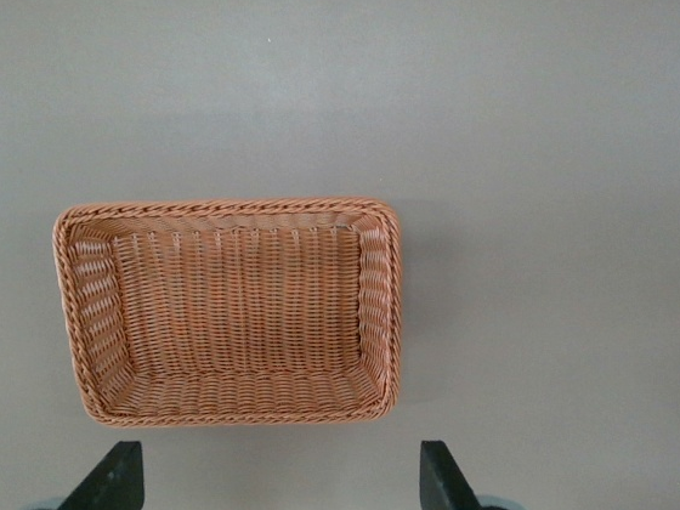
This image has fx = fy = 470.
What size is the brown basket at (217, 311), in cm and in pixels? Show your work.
Physical size ~ 34.0 cm
Edges: (66, 315), (400, 308)
Size in pixels = sqrt((400 - 66)**2 + (315 - 308)**2) = 334 px
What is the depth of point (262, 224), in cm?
49.7
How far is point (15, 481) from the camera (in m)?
0.595
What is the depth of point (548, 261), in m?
0.536
